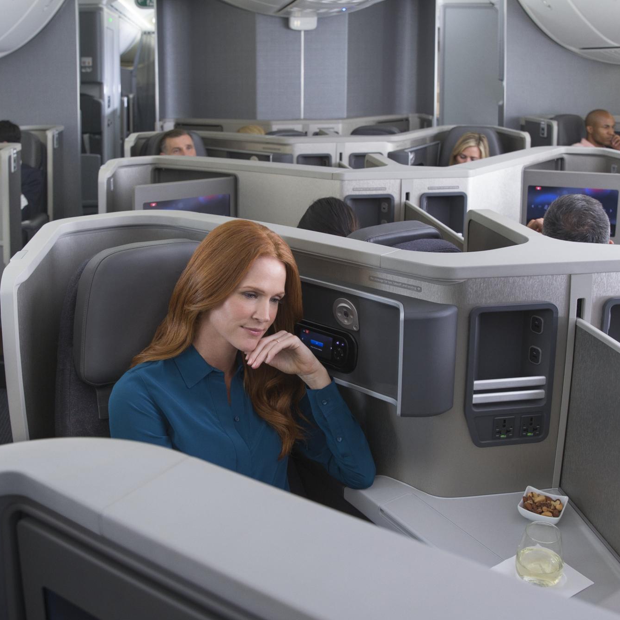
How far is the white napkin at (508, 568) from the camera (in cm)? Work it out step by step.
Opposite edges: (491, 569), (593, 583)
True size ≈ 18.0 cm
Size in the image = √((593 - 491)² + (583 - 569)²) = 103 px
Focal length ≈ 840 px
Depth = focal length · true size / size in the image = 840 · 18.0 / 103 = 146.8 cm
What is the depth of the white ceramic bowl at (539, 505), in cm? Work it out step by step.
Opposite edges: (519, 500), (564, 513)
True size ≈ 9.1 cm
Size in the image = √((564 - 519)² + (513 - 500)²) = 47 px
Depth = focal length · true size / size in the image = 840 · 9.1 / 47 = 162.6 cm
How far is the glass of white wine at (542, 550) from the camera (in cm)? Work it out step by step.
Opposite edges: (539, 521), (539, 585)
True size ≈ 11.2 cm
Size in the image = 585 - 521 = 64 px
Depth = focal length · true size / size in the image = 840 · 11.2 / 64 = 147.0 cm
